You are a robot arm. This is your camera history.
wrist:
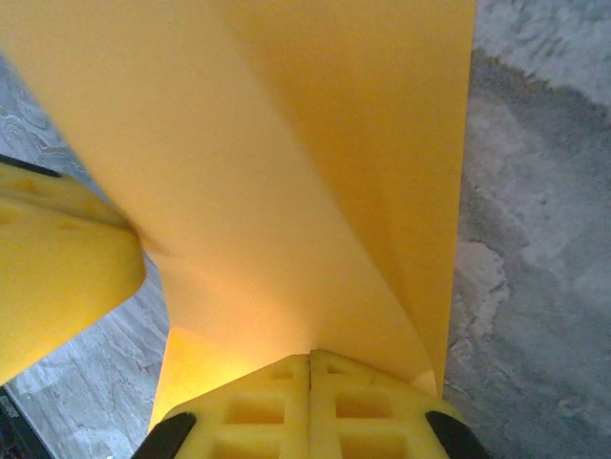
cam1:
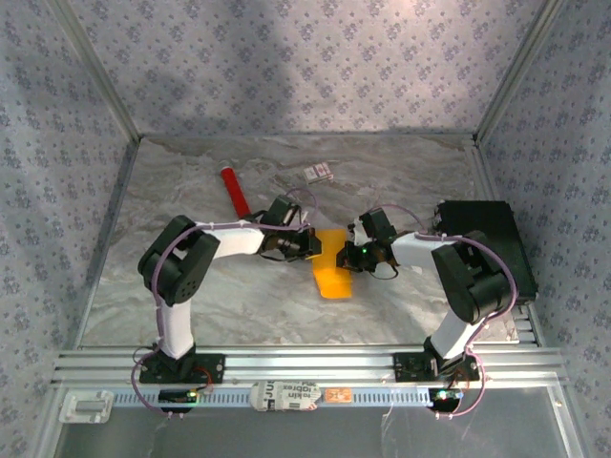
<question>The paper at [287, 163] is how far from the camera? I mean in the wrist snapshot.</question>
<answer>I'd say 8.5 cm.</answer>
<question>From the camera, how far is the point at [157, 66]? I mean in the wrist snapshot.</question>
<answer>That's 10.8 cm.</answer>
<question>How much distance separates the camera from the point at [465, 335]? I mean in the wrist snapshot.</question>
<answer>Roughly 6.9 cm from the viewpoint.</answer>
